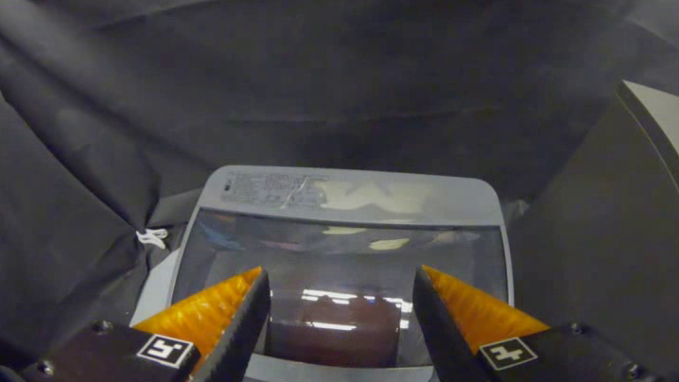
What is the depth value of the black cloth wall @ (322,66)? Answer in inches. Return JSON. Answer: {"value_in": 19.6}
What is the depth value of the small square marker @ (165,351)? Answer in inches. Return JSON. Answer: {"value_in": 2.7}
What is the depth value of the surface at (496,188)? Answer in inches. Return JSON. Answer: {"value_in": 35.1}
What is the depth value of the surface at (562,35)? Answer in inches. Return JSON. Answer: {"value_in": 15.4}
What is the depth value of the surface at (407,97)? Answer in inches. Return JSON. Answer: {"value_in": 22.4}
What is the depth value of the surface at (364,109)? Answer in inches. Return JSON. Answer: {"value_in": 23.6}
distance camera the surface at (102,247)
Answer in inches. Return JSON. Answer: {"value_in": 30.5}
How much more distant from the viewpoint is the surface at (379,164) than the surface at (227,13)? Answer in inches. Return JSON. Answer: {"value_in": 15.7}
